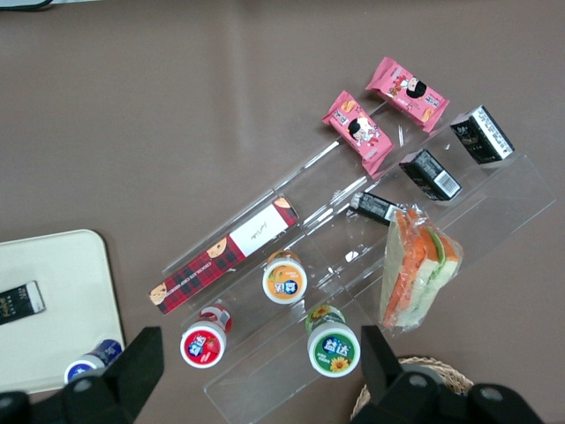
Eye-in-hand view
Estimate the camera's range to the sandwich at pixel x=415, y=275. I need it in mm.
349
In this wrist-cam shot, is the sandwich at pixel x=415, y=275 on the left or the right side of the fingers?
right
